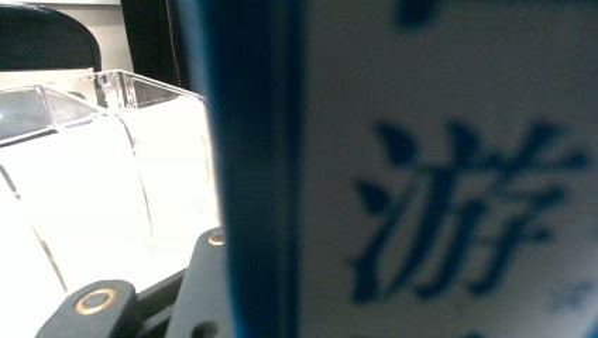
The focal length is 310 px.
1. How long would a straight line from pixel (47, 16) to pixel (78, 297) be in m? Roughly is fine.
1.04 m
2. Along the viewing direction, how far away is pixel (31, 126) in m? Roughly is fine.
0.30 m
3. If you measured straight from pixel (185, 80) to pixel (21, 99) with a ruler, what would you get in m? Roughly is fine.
1.35 m
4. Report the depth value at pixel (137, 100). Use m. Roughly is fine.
0.34 m
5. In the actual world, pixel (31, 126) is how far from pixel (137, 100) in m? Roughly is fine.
0.10 m
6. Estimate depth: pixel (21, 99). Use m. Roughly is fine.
0.28 m
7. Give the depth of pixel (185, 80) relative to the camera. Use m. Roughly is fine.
1.54 m
